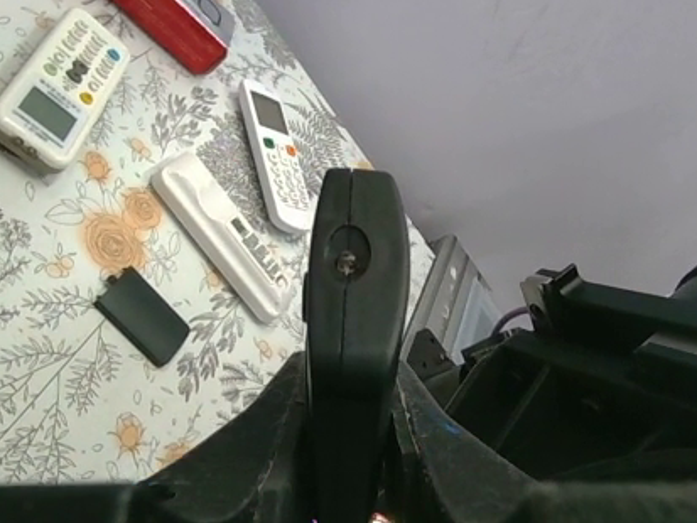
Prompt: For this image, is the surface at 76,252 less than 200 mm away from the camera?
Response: no

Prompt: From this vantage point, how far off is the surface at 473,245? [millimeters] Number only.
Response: 816

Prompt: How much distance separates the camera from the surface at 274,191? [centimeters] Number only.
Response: 53.7

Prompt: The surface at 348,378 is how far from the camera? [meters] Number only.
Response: 0.079

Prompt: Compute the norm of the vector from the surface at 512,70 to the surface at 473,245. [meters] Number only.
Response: 0.216

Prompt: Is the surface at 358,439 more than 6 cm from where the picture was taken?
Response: yes

